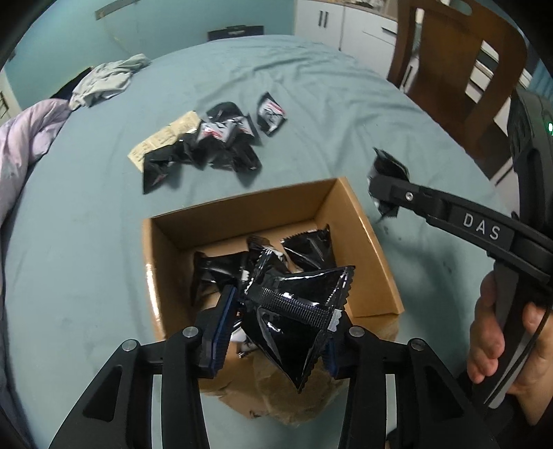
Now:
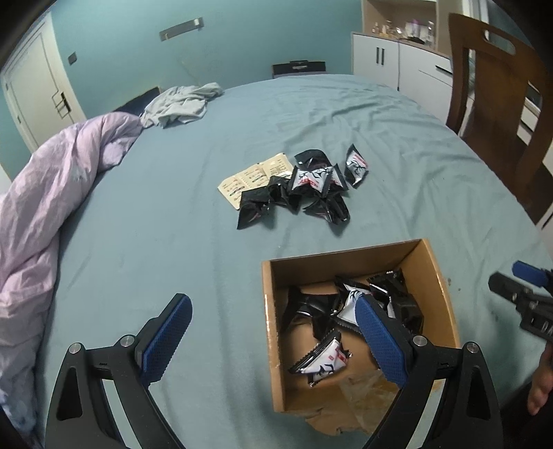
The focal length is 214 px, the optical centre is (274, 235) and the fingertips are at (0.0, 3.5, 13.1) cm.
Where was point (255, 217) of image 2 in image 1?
[159, 179]
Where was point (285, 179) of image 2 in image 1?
[189, 134]
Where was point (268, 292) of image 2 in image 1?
[147, 252]
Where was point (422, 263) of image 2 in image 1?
[341, 205]
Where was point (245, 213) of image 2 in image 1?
[147, 176]
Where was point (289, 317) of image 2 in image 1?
[195, 287]
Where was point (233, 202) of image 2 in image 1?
[140, 168]
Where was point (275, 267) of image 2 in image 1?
[160, 226]
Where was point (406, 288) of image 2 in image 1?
[331, 249]
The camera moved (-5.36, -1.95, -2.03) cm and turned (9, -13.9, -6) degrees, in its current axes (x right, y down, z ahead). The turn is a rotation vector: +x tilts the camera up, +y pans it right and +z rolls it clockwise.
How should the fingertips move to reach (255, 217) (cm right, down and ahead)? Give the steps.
In image 1: (159, 179)
Lens distortion: too large to triangulate
Estimated depth ≈ 30.6 cm
Right of the camera = (x − centre x) × depth / focal length = (255 − 274) × 30.6 / 214 = -2.7 cm
Down from the camera = (y − centre y) × depth / focal length = (217 − 235) × 30.6 / 214 = -2.6 cm
From the fingertips = (right, down, depth) − fingertips = (-2.7, -2.6, 30.6) − (0.0, 3.5, 13.1) = (-2.7, -6.1, 17.5) cm
Between the fingers? no
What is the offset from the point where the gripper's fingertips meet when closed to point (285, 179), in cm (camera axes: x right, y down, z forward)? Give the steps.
In image 1: (189, 134)
Lens distortion: too large to triangulate
Estimated depth ≈ 30.8 cm
Right of the camera ≈ 1.6 cm
Down from the camera ≈ -8.4 cm
From the fingertips = (right, down, depth) − fingertips = (1.6, -8.4, 30.8) − (0.0, 3.5, 13.1) = (1.6, -11.9, 17.7) cm
Between the fingers? no
